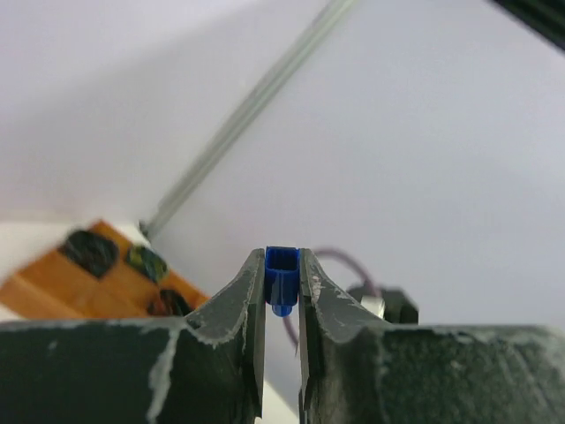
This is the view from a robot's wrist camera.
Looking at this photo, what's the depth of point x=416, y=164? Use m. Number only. 0.75
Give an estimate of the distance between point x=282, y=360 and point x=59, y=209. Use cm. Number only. 57
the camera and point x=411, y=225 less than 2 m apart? yes
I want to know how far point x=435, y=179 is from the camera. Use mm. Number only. 740
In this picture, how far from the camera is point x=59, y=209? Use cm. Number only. 65
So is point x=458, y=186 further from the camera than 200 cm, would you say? no
